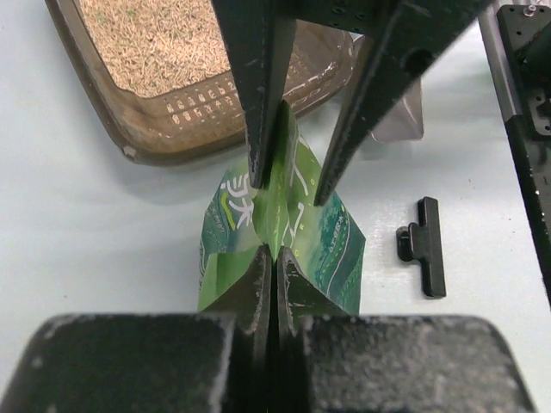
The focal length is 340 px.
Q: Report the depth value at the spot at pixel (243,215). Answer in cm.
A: 18.2 centimeters.
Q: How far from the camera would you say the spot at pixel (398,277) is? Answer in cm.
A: 33.3 centimeters.
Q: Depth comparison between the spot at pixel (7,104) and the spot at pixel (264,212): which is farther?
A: The spot at pixel (7,104).
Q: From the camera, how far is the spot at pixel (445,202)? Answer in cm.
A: 36.2 centimeters.
